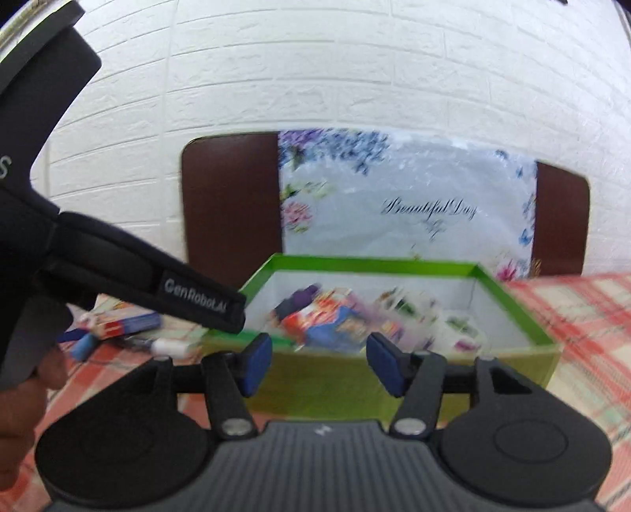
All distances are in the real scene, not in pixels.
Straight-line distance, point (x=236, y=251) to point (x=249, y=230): 39 mm.
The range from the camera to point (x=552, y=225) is 460 mm.
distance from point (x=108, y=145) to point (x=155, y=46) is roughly 202 mm
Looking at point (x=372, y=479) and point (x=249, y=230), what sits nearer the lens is point (x=372, y=479).
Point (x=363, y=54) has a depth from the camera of 377 mm.
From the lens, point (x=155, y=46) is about 343 mm away.
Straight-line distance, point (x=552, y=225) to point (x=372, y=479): 636 mm.
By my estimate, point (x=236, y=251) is 448 mm from the camera.
